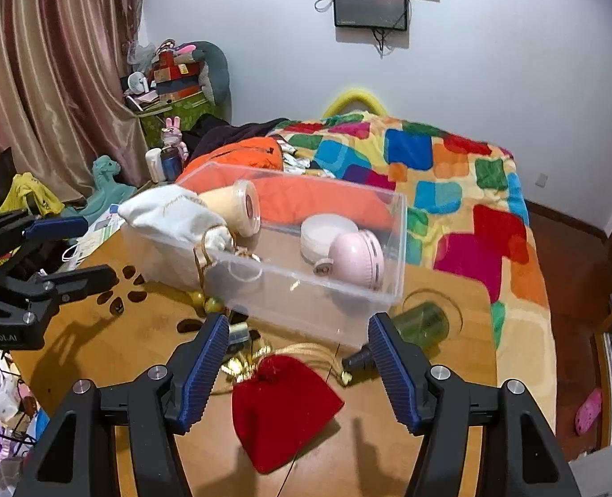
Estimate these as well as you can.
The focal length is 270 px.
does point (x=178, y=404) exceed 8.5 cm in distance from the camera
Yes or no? no
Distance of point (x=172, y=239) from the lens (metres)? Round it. 0.22 m
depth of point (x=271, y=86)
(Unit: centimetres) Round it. 158 cm
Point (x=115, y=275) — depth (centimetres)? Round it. 15 cm
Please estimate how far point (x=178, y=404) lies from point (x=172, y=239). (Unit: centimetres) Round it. 18 cm
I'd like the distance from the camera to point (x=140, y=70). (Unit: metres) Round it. 1.44 m
